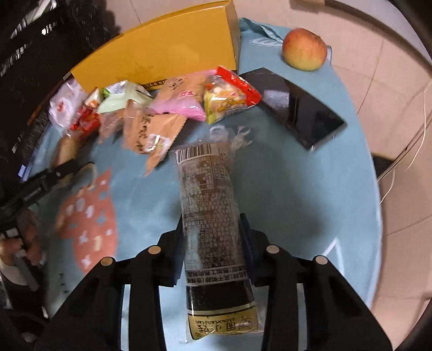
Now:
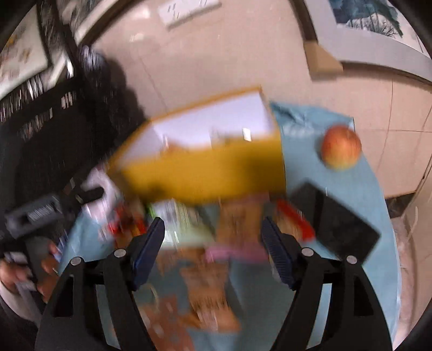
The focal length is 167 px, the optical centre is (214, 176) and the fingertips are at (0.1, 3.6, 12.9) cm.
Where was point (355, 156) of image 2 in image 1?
[318, 55]
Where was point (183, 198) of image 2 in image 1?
[136, 79]
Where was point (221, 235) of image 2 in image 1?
[161, 96]
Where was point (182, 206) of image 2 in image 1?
[133, 83]
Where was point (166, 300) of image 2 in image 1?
[102, 174]
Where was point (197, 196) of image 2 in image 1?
[149, 76]
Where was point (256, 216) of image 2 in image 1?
[198, 82]
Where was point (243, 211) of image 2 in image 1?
[186, 78]
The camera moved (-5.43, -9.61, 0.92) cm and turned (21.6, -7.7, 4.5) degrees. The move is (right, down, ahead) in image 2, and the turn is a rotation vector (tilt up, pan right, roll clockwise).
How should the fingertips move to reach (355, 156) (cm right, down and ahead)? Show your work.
Match in image 1: (318, 55)
Lens distortion: too large to triangulate
Depth by eye ≈ 19.1 cm
Right of the camera ≈ 22.4 cm
Down from the camera ≈ -3.2 cm
Offset = (right, down, depth) - fingertips = (22.4, -3.2, 19.1) - (0.1, 3.6, 12.9) = (22.3, -6.8, 6.2) cm
Between the fingers? no
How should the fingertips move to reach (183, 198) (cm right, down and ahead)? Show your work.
Match in image 1: (136, 79)
Lens distortion: too large to triangulate
Depth by eye ≈ 28.0 cm
Right of the camera = (x - centre x) * depth / focal length = (183 - 214) * 28.0 / 167 = -5.2 cm
Down from the camera = (y - centre y) * depth / focal length = (198 - 176) * 28.0 / 167 = 3.7 cm
Offset = (right, down, depth) - fingertips = (-5.2, 3.7, 28.0) - (0.1, 3.6, 12.9) = (-5.3, 0.1, 15.1) cm
Between the fingers? no
